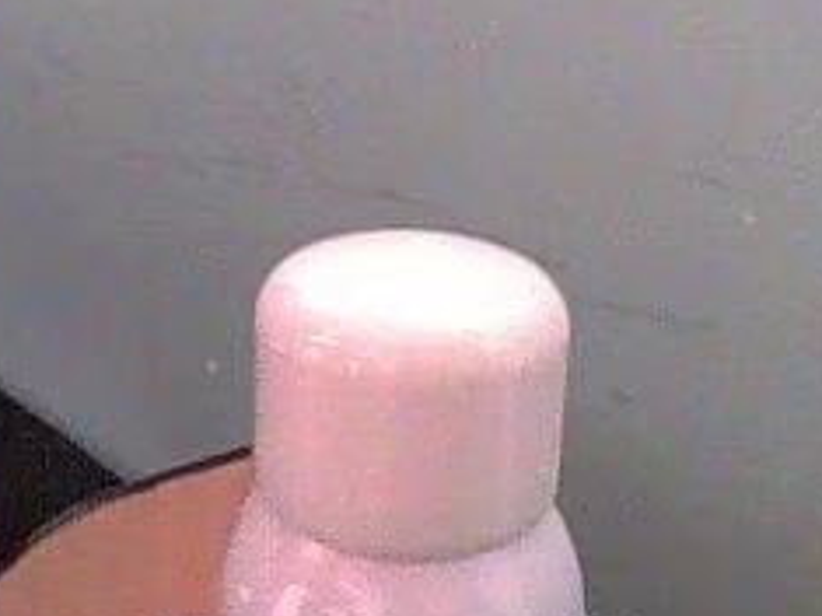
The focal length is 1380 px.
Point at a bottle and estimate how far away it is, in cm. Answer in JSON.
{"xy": [404, 610], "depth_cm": 13.4}
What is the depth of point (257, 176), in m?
0.540
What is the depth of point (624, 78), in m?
0.400
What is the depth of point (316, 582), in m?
0.137
